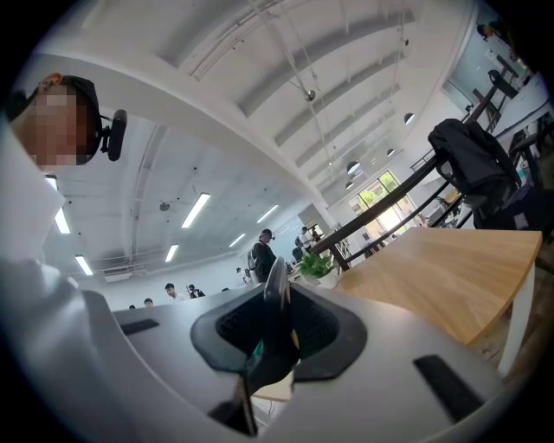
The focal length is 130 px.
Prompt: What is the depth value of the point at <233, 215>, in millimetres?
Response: 5480 millimetres

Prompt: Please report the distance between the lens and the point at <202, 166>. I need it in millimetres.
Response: 2665 millimetres

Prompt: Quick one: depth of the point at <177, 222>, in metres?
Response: 3.662 metres

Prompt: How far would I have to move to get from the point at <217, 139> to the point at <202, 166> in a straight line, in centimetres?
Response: 221.2 centimetres

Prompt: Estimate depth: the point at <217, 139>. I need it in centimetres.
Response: 94.0 centimetres

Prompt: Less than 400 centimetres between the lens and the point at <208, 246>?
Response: No

